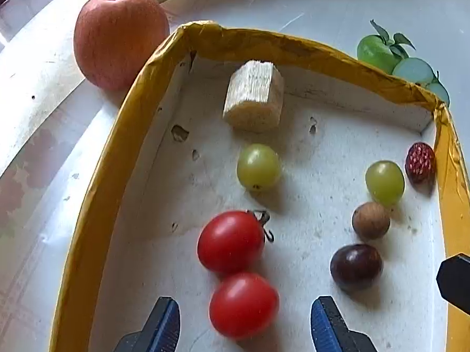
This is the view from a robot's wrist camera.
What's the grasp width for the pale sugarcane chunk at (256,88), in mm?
32 mm
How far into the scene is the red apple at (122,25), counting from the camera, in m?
0.164 m
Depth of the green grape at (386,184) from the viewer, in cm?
17.6 cm
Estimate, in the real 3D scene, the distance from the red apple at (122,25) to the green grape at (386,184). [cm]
18.4 cm
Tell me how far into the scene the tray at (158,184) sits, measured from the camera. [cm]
17.8 cm
